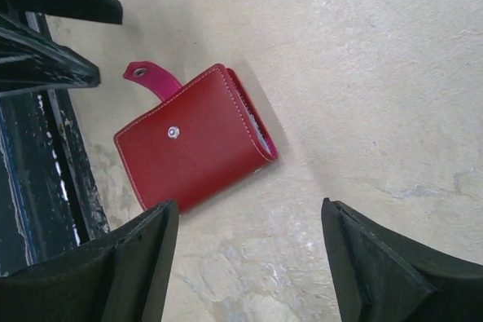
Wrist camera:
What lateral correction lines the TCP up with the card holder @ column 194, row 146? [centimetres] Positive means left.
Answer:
3.8
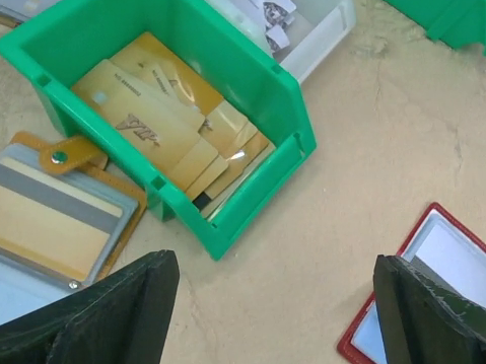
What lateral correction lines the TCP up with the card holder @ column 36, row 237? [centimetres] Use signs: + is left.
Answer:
16.3
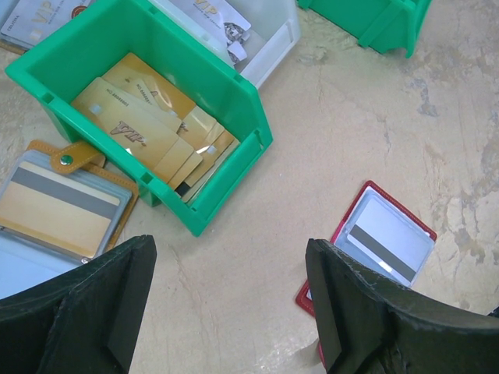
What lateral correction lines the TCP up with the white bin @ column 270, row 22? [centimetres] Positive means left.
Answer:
-3.4
